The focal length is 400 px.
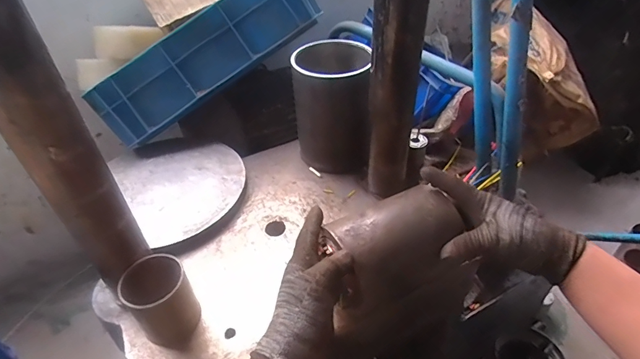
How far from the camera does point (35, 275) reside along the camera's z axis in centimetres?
107.3

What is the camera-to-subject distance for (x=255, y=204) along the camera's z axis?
2.095 feet

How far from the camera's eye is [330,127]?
0.620 metres

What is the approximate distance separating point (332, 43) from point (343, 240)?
1.191ft

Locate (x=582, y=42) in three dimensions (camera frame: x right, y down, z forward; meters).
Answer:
(0.866, -0.454, 1.309)

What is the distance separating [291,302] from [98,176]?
0.239m

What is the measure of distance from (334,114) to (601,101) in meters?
1.219

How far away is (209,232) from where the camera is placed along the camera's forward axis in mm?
600

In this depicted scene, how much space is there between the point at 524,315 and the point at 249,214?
71.7 cm

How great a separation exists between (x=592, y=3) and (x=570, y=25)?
0.274 ft

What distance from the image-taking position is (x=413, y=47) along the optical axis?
49.4 centimetres

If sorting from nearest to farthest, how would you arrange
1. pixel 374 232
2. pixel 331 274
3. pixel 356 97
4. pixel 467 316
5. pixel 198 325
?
pixel 331 274 → pixel 374 232 → pixel 198 325 → pixel 356 97 → pixel 467 316

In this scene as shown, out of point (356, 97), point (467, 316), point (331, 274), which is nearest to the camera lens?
point (331, 274)

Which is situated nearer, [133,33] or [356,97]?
[356,97]

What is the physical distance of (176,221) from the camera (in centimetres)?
59.1

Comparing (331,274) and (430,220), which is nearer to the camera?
(331,274)

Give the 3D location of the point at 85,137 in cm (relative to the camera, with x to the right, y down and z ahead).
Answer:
(-22.5, -4.0, 38.1)

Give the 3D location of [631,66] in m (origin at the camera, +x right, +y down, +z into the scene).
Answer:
(0.993, -0.362, 1.264)

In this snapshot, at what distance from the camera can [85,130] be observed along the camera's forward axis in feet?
1.247

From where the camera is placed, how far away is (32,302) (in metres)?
1.106

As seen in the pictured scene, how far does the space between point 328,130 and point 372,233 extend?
0.770ft

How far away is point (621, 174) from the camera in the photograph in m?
1.309

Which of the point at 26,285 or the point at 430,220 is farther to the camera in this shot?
the point at 26,285
